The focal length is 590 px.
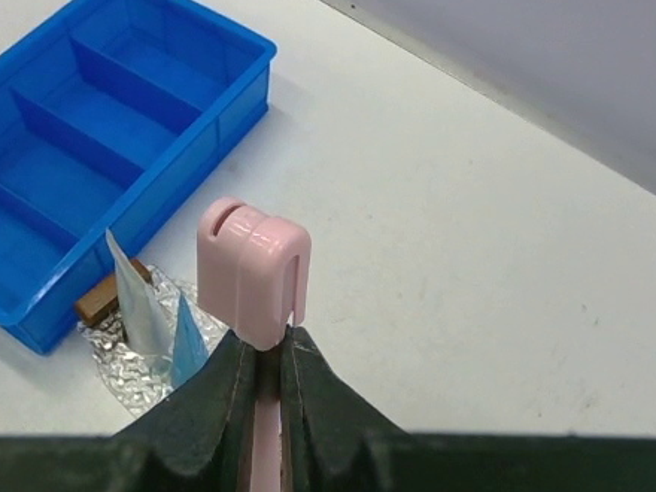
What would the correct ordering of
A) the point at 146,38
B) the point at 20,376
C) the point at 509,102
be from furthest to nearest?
the point at 509,102 → the point at 146,38 → the point at 20,376

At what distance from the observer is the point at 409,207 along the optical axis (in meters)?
0.59

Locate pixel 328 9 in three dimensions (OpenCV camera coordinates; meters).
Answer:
(0.000, -0.284, 0.714)

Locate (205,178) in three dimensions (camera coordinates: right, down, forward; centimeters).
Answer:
(-12.2, -6.7, 57.4)

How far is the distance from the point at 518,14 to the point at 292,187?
11.91 inches

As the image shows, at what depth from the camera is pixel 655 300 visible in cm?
57.3

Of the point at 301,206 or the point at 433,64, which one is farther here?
the point at 433,64

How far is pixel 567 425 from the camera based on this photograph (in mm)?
502

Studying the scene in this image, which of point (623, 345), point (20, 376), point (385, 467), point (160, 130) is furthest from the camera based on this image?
point (160, 130)

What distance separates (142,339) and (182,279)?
134mm

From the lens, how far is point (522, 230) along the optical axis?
0.59 meters

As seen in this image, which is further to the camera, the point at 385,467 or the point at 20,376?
the point at 20,376

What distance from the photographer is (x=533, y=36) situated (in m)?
0.65

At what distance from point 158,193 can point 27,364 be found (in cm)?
18.0

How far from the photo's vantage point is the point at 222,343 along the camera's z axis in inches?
4.84

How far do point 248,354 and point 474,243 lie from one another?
0.49 m

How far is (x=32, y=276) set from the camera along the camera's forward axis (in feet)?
1.63

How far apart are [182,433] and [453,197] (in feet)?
1.80

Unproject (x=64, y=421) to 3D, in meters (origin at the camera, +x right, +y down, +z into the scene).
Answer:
(-0.209, 0.140, 0.446)

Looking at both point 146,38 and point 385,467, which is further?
point 146,38

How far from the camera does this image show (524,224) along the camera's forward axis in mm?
597

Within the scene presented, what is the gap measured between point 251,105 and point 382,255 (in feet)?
0.64

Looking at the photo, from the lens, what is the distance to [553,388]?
516 mm
